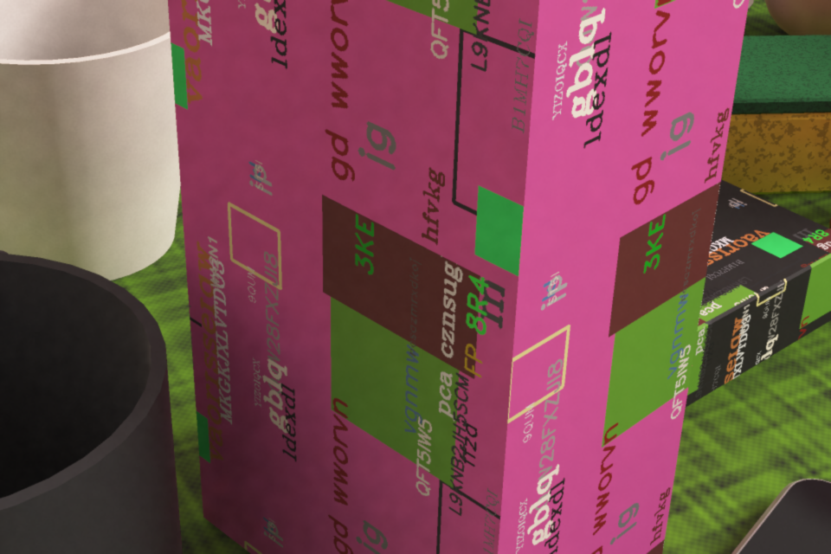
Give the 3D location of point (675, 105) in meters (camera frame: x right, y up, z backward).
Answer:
(0.048, 0.032, -0.261)

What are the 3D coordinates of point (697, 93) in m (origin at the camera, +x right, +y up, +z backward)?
(0.053, 0.034, -0.265)

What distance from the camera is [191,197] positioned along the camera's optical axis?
0.311 metres

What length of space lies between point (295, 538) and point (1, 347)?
0.081 metres

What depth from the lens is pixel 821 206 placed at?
0.518 metres

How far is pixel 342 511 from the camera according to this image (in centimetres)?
31.4

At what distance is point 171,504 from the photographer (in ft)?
0.934

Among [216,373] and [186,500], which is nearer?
[216,373]

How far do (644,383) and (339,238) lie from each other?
0.072 m

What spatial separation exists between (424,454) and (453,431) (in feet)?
0.041

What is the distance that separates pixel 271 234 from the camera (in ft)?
0.965

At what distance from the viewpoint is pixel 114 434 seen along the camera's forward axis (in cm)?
25.6

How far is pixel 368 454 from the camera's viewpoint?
0.298 meters

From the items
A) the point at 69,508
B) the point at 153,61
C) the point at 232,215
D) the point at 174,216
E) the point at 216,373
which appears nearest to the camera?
the point at 69,508

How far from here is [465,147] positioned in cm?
24.3

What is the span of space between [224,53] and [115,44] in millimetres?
217

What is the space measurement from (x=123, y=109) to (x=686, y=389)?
0.654 ft

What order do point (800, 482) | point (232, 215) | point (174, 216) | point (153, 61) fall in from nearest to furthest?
point (232, 215)
point (800, 482)
point (153, 61)
point (174, 216)

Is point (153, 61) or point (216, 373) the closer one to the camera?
point (216, 373)

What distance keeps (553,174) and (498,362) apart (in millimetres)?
38

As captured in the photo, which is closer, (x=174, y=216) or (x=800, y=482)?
(x=800, y=482)

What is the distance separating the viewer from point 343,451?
305 mm

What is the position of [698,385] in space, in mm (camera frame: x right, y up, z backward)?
(82, -31, -408)
